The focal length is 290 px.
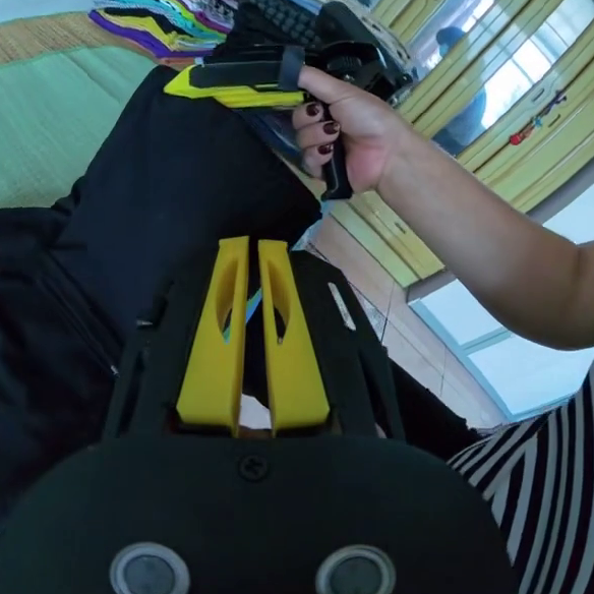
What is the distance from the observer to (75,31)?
21.52 inches

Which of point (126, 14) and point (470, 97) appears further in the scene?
point (470, 97)

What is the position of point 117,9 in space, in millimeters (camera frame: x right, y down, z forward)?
(-659, -1095, 580)

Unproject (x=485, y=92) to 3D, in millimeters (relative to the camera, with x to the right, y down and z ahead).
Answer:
(1281, -1221, 1321)

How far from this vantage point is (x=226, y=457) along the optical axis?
0.053 meters

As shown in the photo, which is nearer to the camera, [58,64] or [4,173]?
[4,173]

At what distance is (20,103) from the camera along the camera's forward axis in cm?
37.9

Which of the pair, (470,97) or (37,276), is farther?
(470,97)

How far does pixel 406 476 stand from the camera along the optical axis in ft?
0.178

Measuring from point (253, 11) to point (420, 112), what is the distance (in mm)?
1406

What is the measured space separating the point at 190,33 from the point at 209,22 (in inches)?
3.33

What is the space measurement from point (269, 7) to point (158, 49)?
450 mm

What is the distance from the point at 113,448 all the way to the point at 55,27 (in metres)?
1.410

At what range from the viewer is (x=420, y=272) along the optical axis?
2399mm

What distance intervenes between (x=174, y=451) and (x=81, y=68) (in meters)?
1.068

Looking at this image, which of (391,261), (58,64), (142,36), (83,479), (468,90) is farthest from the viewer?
(391,261)

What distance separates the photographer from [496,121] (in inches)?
55.58

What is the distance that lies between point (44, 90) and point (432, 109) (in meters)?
2.052

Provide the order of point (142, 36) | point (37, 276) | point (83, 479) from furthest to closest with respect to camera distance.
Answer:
1. point (142, 36)
2. point (37, 276)
3. point (83, 479)

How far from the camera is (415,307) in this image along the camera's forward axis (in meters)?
2.473

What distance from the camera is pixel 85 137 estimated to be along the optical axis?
0.479m

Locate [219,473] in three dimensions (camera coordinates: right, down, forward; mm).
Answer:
(-14, 36, 51)

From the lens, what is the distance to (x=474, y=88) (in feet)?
4.372
